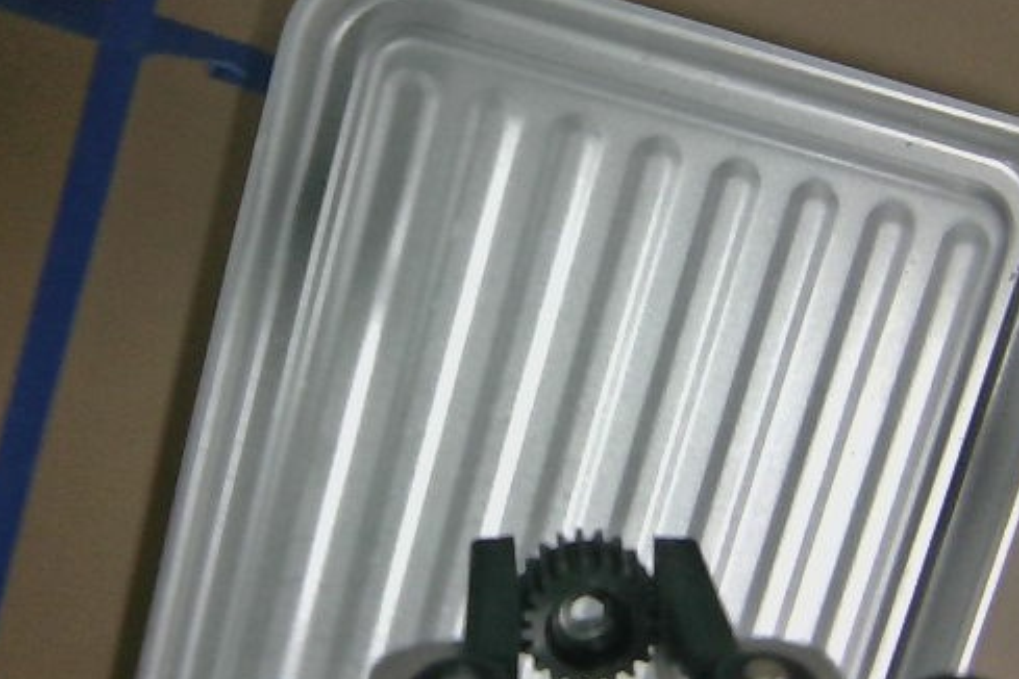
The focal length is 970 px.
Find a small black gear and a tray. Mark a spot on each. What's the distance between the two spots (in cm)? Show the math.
Small black gear: pixel (588, 598), depth ≈ 14.4 cm
Tray: pixel (588, 263), depth ≈ 23.1 cm
Gap across the image ≈ 5.0 cm
Depth gap = 23.1 − 14.4 = 8.7 cm
Distance = √(gap across the image² + depth gap²) = √(5.0² + 8.7²) = 10.0 cm
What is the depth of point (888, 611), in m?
0.249
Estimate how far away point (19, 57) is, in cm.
21.6
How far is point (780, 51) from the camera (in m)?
0.224
